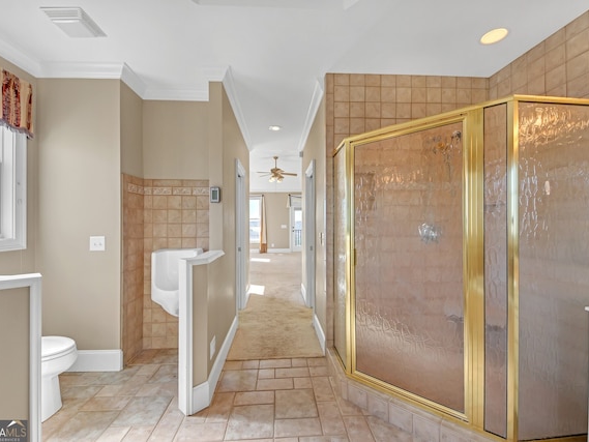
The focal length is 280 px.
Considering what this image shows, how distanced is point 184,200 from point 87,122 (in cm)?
97

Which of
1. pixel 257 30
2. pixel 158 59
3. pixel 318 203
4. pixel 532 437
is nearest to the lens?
pixel 532 437

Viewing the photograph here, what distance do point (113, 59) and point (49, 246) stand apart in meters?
1.57

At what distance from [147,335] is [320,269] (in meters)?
1.77

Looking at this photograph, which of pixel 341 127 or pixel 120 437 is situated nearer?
pixel 120 437

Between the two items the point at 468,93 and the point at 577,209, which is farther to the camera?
the point at 468,93

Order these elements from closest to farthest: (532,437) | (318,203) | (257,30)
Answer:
(532,437) < (257,30) < (318,203)

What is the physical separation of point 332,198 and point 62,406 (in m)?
2.43

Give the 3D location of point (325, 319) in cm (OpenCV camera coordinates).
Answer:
(27, 86, 248)

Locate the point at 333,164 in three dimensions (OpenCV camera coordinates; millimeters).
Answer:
(341, -493, 2463)

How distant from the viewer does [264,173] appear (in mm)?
7918

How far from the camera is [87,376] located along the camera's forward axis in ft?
7.35

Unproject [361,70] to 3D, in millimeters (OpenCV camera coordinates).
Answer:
(558, -1244, 2357)

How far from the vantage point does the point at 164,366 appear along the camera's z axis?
94.3 inches

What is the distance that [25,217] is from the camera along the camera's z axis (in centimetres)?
217

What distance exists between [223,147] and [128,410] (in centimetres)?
199

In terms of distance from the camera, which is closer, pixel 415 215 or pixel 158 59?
pixel 415 215

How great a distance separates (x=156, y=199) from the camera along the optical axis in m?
2.70

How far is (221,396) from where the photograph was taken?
2.01 metres

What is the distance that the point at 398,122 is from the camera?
2.43m

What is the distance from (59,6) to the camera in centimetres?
165

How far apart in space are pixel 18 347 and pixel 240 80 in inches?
91.7

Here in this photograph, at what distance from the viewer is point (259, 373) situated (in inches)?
92.1
